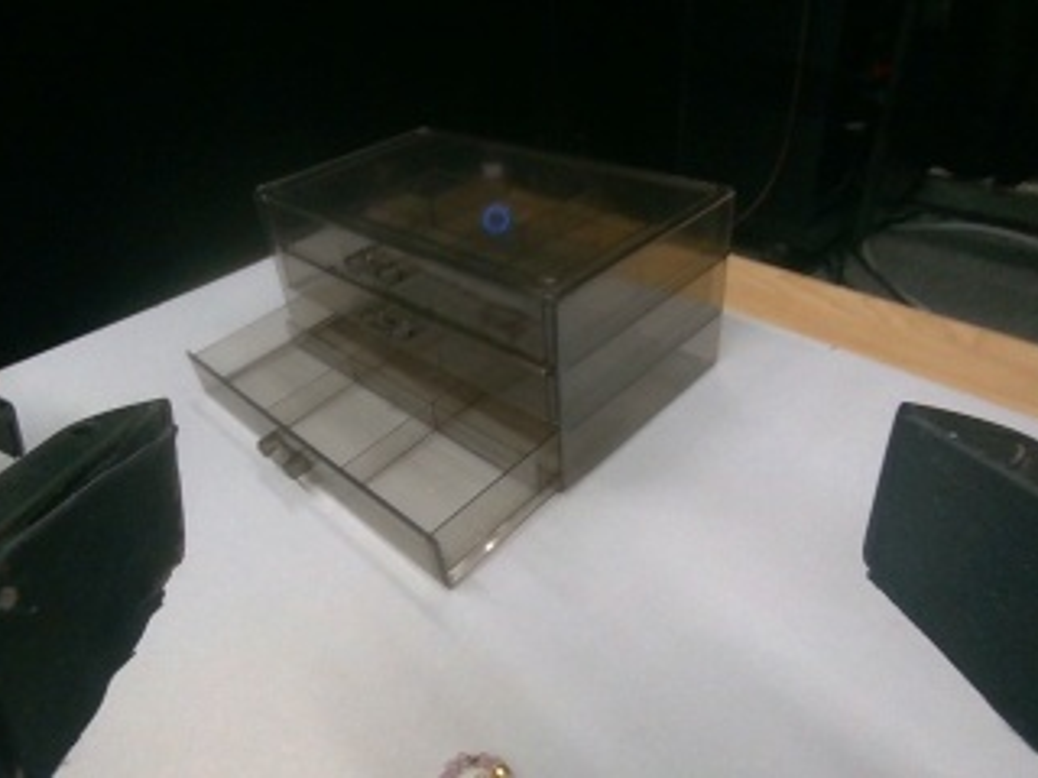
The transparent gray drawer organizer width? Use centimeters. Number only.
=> 22.5
